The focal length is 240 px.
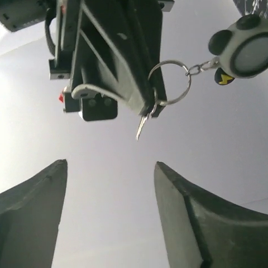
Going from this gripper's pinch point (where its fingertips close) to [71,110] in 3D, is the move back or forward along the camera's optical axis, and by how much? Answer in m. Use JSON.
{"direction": "forward", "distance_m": 0.114}

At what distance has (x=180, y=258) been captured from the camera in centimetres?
9.2

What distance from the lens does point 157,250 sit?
66.4 centimetres

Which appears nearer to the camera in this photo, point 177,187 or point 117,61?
point 177,187

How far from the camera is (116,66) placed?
150 millimetres

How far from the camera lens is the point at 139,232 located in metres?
0.684

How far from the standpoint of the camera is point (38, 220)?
9.0 cm

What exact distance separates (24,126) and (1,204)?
83.8 centimetres

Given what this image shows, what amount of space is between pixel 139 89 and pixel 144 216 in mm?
625

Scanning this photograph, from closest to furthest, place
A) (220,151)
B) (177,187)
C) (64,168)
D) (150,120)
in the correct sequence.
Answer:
(177,187) → (64,168) → (220,151) → (150,120)

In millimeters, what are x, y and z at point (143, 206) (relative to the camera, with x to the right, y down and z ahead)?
(27, 209, 700)

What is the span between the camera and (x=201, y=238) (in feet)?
0.232

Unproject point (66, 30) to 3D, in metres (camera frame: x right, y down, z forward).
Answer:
(-0.046, -0.071, 0.163)

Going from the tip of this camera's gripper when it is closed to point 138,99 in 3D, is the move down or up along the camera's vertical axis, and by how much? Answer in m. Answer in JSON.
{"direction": "up", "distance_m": 0.037}

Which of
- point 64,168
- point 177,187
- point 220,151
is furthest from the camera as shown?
point 220,151

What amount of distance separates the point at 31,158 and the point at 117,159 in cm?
30.4

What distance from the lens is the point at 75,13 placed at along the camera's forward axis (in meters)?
0.151

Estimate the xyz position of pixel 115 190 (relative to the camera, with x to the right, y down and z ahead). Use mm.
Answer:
(-57, 171, 725)

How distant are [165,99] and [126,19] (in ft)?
0.180

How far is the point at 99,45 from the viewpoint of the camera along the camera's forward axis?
157 mm

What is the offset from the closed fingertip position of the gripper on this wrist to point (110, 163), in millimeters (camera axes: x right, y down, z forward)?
(-59, 74, 600)

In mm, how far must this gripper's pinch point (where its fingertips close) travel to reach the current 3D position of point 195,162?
593

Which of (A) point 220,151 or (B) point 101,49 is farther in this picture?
(A) point 220,151

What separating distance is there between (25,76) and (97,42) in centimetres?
84.6

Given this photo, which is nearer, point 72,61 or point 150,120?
point 72,61

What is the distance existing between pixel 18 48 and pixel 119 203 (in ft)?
2.394

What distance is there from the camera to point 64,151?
786mm
